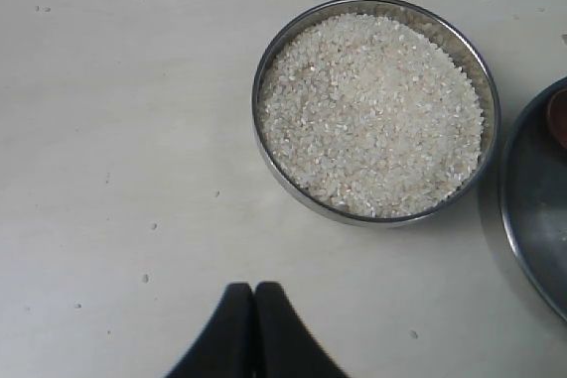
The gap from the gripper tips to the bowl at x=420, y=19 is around 9.6 inches.
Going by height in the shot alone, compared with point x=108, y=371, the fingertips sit higher.
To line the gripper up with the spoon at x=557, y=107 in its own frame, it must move 0.3 inches up.
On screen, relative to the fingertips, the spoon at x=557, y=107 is higher.
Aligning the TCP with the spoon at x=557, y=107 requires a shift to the right.
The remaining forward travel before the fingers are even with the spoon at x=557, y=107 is 9.0 inches.
